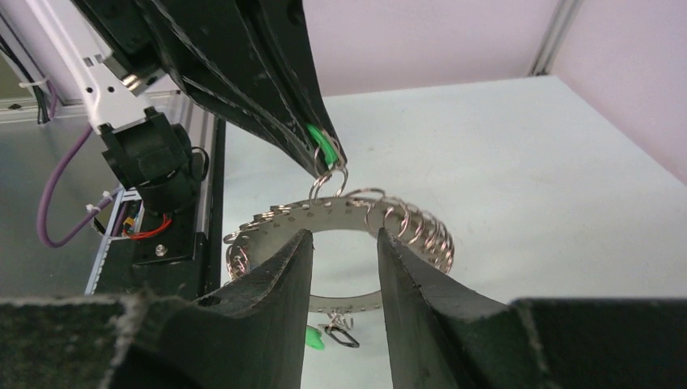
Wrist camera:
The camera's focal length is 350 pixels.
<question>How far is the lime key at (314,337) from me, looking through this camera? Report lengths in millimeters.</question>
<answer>372 millimeters</answer>
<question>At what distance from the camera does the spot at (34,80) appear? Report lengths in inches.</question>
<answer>23.8 inches</answer>
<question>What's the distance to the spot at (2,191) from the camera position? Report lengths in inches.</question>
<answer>20.2 inches</answer>
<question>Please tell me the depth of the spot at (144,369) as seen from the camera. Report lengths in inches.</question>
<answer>1.2 inches</answer>
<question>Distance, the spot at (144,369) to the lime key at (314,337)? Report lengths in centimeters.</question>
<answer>36.7 centimeters</answer>
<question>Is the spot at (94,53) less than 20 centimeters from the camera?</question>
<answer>no</answer>
